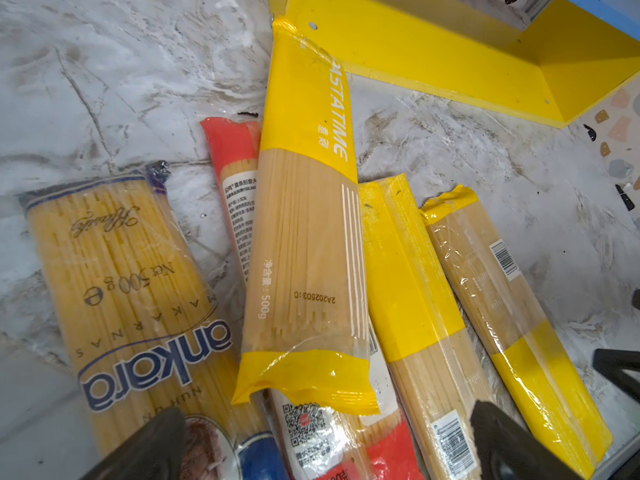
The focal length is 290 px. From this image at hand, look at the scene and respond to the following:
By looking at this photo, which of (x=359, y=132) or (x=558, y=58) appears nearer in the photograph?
(x=359, y=132)

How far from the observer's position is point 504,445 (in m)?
0.071

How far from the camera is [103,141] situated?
0.718 ft

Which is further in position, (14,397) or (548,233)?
(548,233)

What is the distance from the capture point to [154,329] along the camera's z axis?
159 millimetres

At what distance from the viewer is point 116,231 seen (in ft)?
0.555

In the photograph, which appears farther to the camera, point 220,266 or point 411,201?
point 411,201

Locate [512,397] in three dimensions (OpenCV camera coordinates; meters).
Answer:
(0.181, 0.138, 0.256)

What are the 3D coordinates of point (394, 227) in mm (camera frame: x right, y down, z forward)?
(67, -10, 255)

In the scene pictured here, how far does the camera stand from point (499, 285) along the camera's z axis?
0.278 metres

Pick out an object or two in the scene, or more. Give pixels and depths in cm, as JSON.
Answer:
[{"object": "blue-ended pack", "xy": [137, 291], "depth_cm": 16.2}, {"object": "yellow Pastatime pack", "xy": [307, 237], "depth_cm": 18.6}, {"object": "slim red pack", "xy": [325, 438], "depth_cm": 17.1}]

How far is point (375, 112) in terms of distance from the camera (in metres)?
0.338

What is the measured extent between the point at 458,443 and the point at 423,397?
1.54 inches

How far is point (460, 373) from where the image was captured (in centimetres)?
22.3

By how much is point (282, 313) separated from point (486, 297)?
0.702ft

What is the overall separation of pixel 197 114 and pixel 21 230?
139 millimetres

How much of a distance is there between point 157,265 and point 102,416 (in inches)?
2.93

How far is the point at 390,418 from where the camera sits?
0.190 metres
